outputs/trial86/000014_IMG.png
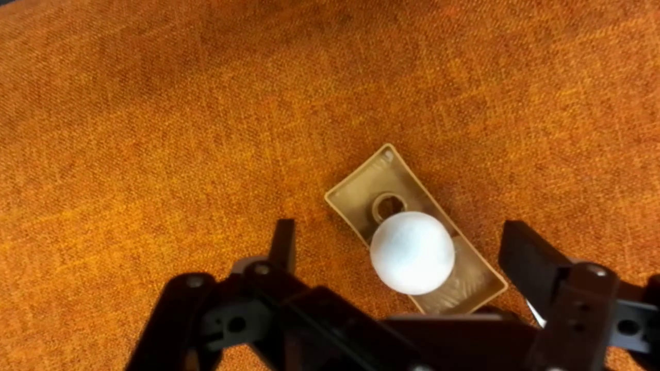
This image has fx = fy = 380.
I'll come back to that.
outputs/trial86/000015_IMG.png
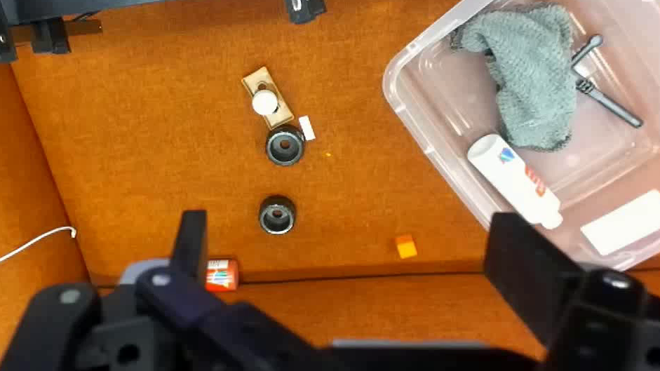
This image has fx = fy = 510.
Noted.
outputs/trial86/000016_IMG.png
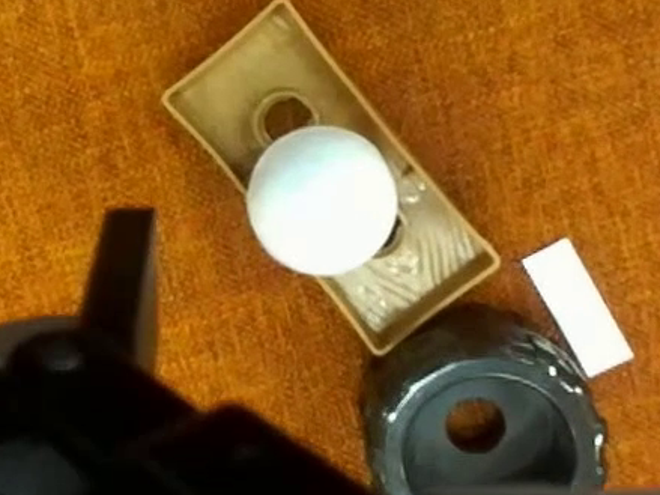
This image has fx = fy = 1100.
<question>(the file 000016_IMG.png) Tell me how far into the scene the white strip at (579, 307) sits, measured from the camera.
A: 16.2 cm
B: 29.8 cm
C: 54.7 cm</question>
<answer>B</answer>
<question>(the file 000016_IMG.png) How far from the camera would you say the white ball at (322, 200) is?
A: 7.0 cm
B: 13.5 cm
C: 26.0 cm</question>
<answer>C</answer>
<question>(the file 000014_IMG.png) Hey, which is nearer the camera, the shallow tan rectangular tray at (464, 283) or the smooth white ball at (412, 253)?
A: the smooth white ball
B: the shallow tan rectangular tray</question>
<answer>A</answer>
